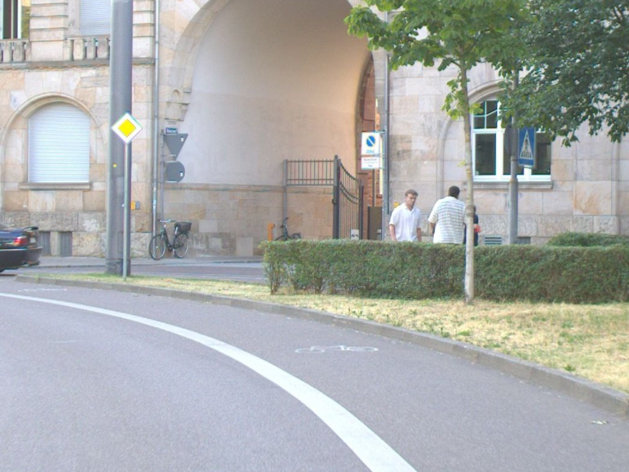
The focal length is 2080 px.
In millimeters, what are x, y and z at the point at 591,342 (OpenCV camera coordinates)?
(3153, 1205, 23808)

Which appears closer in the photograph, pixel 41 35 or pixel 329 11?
pixel 329 11

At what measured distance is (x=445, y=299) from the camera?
2896cm

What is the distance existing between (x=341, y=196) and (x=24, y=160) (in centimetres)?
1072

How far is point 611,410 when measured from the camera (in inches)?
649

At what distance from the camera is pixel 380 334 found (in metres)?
26.8

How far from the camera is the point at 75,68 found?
59.5 m

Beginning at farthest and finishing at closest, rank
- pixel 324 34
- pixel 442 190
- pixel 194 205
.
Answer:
pixel 324 34, pixel 194 205, pixel 442 190

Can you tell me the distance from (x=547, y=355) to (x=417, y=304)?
6854 mm

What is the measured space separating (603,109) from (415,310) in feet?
20.6

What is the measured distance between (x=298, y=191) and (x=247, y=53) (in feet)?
17.8

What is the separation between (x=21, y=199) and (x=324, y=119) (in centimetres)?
1009

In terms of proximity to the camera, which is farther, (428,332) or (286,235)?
(286,235)

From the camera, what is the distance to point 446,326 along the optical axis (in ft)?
92.9

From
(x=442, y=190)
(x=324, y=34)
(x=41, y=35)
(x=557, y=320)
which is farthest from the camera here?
(x=41, y=35)

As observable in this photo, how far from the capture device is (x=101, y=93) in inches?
2323

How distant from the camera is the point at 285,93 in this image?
205 feet

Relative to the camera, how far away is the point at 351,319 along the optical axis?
29917mm

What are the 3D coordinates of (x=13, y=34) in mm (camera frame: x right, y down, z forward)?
(-8840, -5847, 60837)

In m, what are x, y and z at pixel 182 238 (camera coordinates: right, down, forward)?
(-3.68, 0.06, 57.91)

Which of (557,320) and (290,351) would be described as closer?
(290,351)

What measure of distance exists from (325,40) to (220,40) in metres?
5.78

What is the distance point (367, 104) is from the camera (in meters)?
66.8
